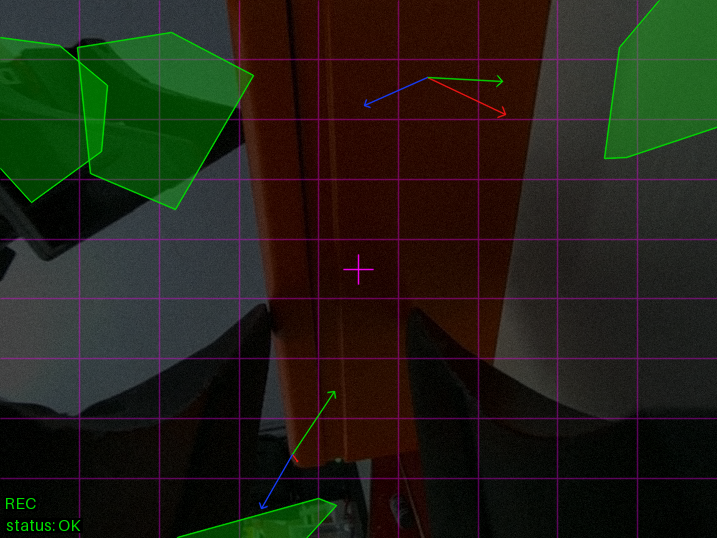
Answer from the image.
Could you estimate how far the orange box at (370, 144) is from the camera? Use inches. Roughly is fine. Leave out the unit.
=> 5
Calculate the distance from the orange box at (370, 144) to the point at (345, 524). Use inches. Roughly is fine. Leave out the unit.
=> 25
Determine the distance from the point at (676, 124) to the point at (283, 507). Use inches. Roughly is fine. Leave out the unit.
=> 24
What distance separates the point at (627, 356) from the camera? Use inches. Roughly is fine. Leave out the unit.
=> 4
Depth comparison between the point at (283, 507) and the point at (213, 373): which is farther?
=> point at (283, 507)
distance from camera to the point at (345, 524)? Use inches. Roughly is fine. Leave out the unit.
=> 26
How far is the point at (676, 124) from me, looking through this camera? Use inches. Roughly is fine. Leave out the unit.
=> 3
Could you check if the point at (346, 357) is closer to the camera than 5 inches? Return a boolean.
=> false
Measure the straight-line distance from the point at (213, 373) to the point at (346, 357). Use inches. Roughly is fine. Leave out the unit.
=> 3
